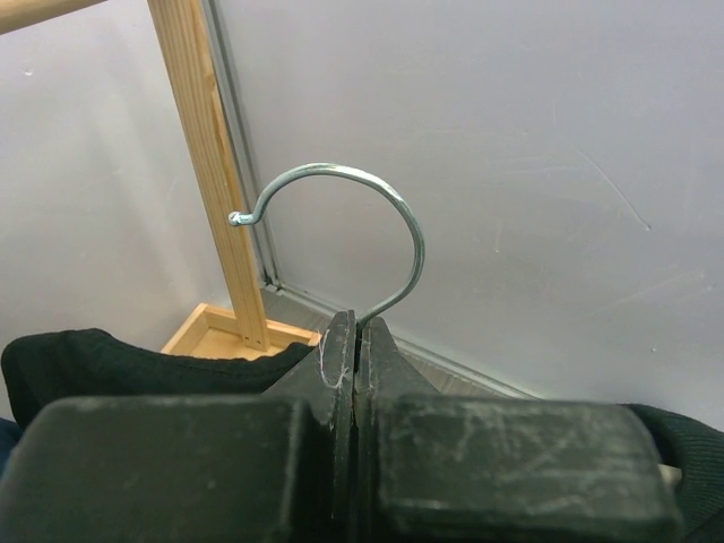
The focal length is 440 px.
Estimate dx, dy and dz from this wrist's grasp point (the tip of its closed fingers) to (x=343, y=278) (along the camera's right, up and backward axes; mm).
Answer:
(-33, 7, -672)

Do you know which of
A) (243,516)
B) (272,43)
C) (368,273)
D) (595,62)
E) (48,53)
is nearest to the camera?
(243,516)

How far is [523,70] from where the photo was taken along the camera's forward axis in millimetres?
449

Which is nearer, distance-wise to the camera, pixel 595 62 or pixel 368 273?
pixel 595 62

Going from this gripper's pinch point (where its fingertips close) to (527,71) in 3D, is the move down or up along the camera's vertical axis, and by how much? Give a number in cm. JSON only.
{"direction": "up", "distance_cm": 22.2}

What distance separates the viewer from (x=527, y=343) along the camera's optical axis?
67.2 centimetres

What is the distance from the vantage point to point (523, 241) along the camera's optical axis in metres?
0.569

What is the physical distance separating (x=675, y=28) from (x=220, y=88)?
0.558m

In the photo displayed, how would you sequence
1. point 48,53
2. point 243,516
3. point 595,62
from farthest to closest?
point 48,53 → point 595,62 → point 243,516

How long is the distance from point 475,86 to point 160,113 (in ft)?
1.382

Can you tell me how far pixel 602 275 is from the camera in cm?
53.9

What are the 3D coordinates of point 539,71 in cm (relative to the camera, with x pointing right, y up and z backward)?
(17.8, 20.2, -44.1)

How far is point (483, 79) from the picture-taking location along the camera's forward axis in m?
0.475

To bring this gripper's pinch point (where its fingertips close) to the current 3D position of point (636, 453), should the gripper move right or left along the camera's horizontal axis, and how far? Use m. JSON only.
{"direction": "right", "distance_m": 0.022}

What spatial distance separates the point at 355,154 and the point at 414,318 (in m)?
0.307

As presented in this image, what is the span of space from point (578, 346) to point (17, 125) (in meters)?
0.740

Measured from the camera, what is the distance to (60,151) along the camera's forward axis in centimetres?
51.0

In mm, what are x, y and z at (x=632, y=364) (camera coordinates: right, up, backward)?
(367, -124, -595)

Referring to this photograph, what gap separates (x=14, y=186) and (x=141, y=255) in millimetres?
194

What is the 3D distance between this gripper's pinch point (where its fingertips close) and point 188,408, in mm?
117

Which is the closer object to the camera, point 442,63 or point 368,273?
point 442,63

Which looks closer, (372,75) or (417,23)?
(417,23)

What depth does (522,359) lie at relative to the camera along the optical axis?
69.8 centimetres

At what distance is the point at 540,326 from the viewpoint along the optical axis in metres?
0.639

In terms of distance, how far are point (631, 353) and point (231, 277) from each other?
0.559 meters

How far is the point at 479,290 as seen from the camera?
0.659 meters

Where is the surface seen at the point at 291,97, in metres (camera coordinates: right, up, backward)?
(-0.101, 0.250, -0.629)
